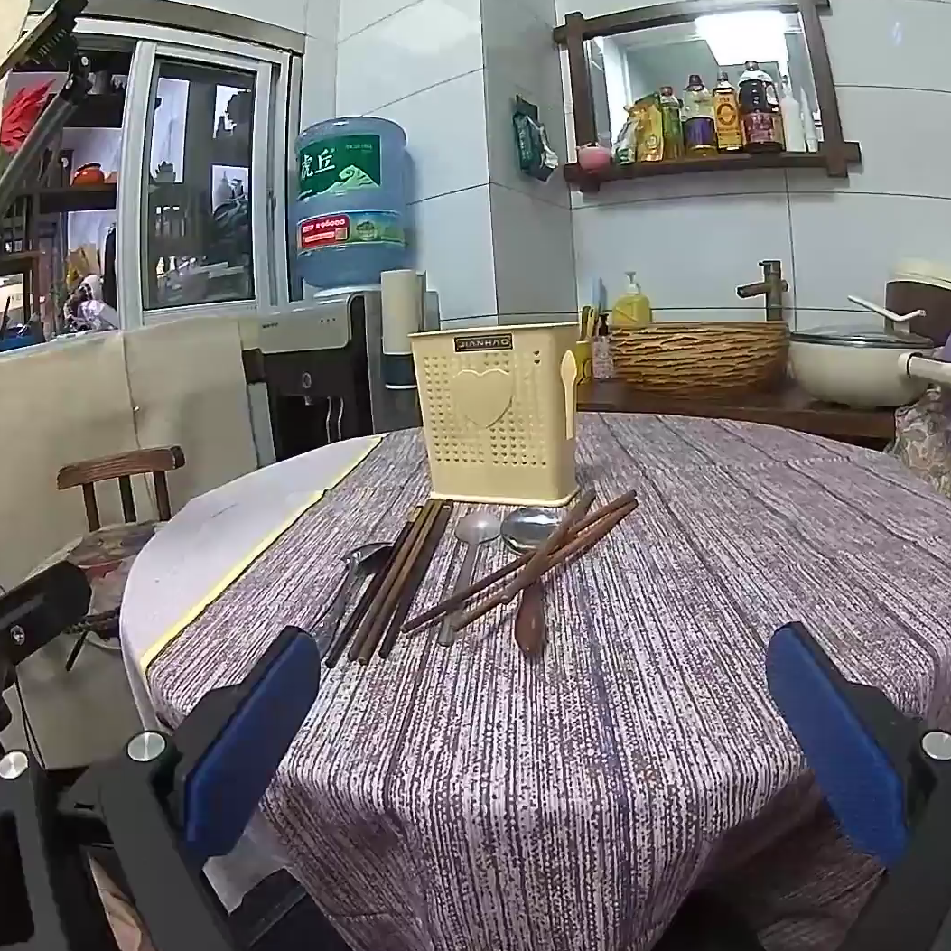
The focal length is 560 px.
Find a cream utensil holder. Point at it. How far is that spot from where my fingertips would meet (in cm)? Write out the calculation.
Where the fingertips would meet: at (546, 623), depth ≈ 12.9 cm
Cream utensil holder: at (497, 406), depth ≈ 46.9 cm
Ahead = object depth − fingertip depth = 46.9 − 12.9 = 34.0 cm
Right of the fingertips ≈ -3.9 cm
Down from the fingertips ≈ -9.0 cm
Distance = √(ahead² + right² + down²) = √(34.0² + (-3.9)² + (-9.0)²) = 35.4 cm
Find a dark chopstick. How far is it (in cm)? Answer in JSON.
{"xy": [442, 525], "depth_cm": 43.9}
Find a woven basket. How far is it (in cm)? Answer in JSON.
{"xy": [667, 358], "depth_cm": 99.1}
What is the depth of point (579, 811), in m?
0.166
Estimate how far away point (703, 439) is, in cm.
69.7
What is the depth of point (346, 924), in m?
0.200
